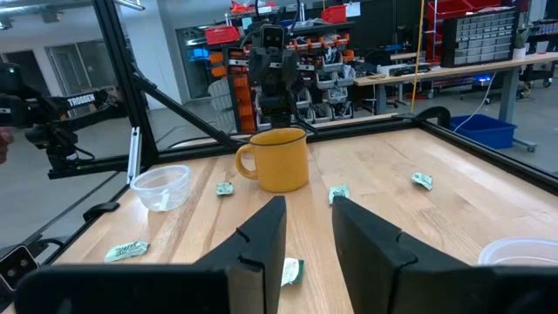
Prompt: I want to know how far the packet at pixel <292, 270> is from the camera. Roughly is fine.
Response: 0.3 m

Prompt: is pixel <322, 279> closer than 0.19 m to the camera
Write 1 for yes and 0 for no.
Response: 0

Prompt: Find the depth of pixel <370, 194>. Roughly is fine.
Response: 0.5 m

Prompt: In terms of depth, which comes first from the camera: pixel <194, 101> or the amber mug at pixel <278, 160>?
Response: The amber mug at pixel <278, 160>

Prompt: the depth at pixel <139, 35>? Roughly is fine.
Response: 4.8 m

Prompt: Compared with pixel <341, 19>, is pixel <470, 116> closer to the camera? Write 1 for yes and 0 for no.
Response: 0

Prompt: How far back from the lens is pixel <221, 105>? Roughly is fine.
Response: 2.8 m

